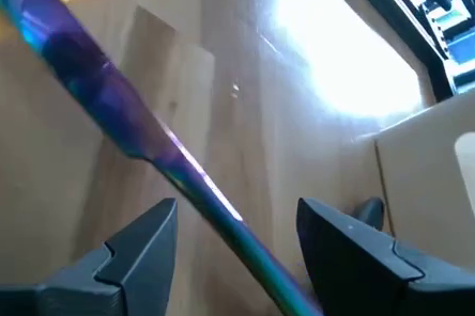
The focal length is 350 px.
From the end effector's own viewpoint, up or down to point at the blue-purple iridescent utensil near (100, 88)?
Up.
